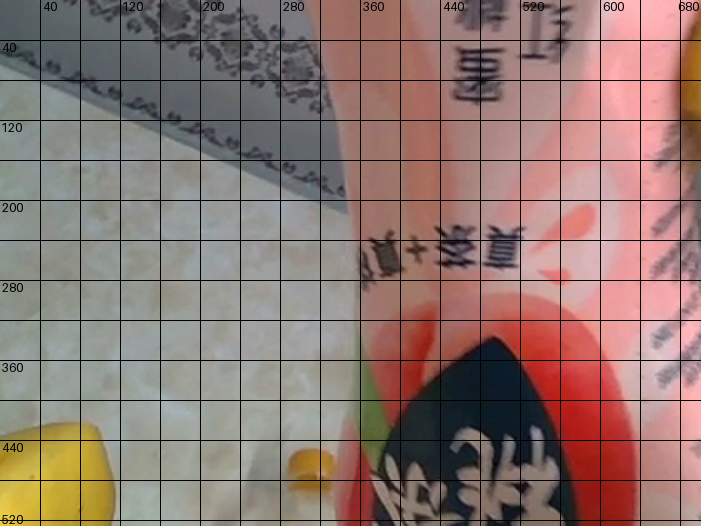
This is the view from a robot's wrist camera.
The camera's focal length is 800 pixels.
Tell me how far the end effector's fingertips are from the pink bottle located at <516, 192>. About 35 millimeters.
